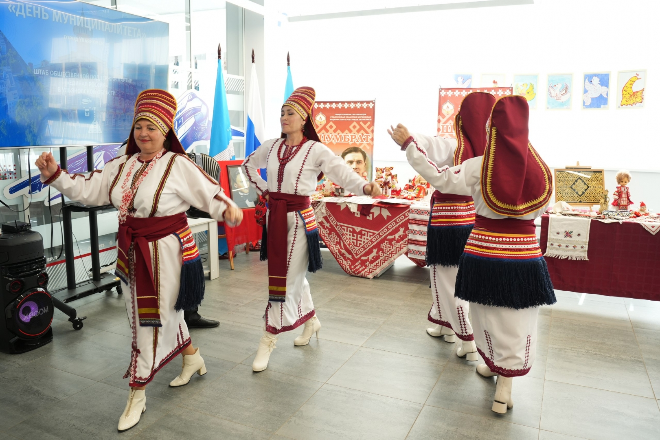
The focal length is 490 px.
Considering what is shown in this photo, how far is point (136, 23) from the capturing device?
13.4ft

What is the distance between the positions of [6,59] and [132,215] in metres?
1.77

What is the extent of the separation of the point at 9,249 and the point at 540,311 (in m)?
3.86

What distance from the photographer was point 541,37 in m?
6.43

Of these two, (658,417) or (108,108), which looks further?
(108,108)

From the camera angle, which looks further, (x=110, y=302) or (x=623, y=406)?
(x=110, y=302)

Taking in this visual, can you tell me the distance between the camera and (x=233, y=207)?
238 cm

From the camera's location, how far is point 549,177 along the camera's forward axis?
2.30 metres

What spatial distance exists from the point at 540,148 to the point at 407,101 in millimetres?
2008

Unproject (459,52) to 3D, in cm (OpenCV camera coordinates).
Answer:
(182, -235, 688)

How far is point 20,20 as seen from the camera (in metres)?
3.25

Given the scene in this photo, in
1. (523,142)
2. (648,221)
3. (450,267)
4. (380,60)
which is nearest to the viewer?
(523,142)

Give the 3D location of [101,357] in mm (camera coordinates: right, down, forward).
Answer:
(-1442, 869, 3098)

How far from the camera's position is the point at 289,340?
3.39 meters

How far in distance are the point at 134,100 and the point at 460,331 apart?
127 inches

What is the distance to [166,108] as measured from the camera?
7.81ft

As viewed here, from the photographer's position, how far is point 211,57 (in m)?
6.20

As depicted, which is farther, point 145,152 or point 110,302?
point 110,302

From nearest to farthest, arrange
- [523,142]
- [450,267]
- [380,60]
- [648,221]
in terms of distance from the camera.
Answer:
[523,142]
[450,267]
[648,221]
[380,60]

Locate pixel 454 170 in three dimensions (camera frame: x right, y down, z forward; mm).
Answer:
(603, -241, 2371)

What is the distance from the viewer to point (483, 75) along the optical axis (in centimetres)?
674

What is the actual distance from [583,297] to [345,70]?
496 centimetres

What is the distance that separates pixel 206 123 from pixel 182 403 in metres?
4.15
